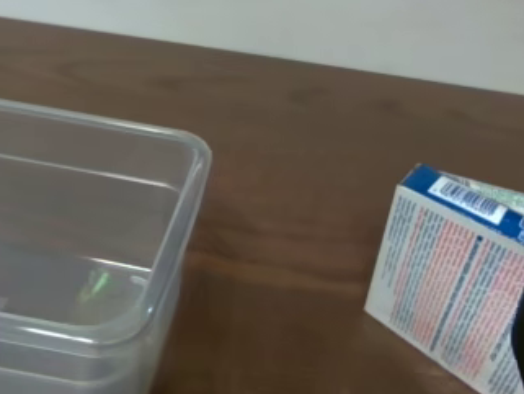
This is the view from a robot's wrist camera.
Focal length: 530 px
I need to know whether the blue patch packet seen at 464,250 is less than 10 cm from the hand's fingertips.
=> No.
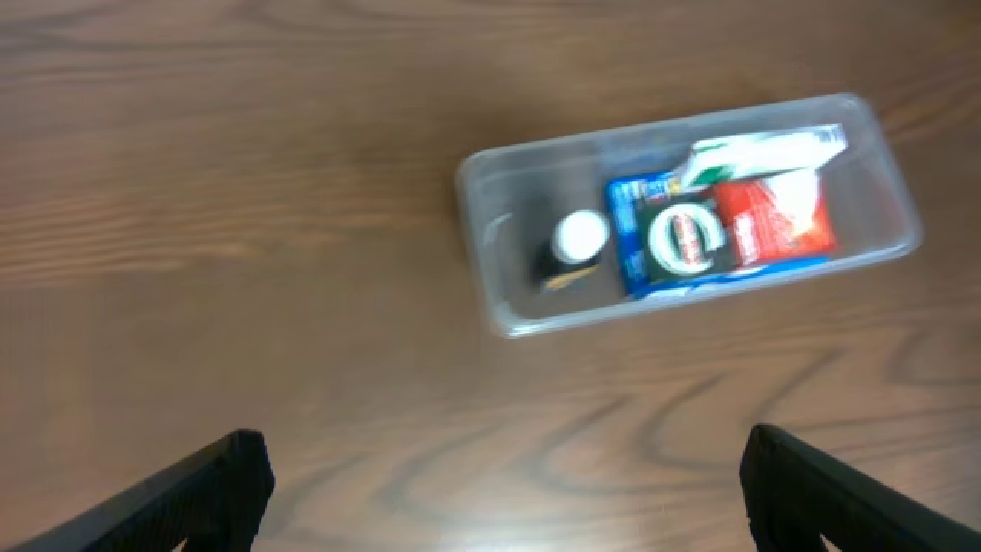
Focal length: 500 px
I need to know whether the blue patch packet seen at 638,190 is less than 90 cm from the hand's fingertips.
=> Yes.
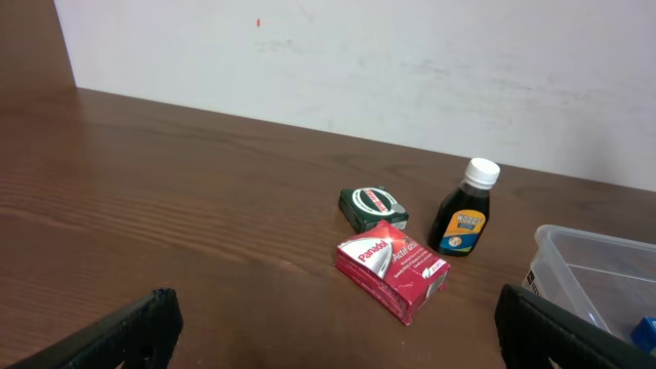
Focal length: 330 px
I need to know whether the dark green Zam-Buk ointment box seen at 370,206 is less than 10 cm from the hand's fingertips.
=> No.
